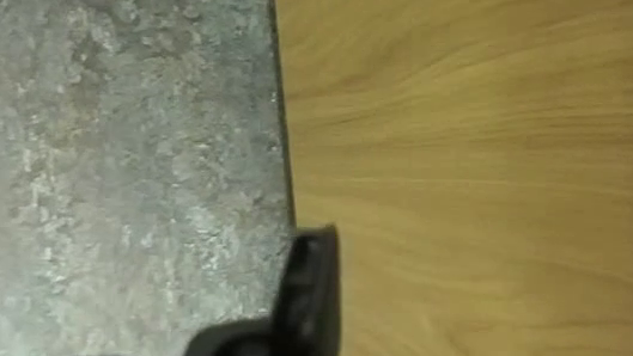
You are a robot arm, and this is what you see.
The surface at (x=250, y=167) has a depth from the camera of 85.2 cm.
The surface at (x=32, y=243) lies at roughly 80.5 cm from the camera.
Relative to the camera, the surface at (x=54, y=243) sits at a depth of 81.0 cm.
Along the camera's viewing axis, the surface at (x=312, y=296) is 13.5 cm out.
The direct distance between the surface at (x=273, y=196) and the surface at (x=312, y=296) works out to 72.5 cm.
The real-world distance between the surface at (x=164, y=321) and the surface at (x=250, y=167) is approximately 16.4 cm.
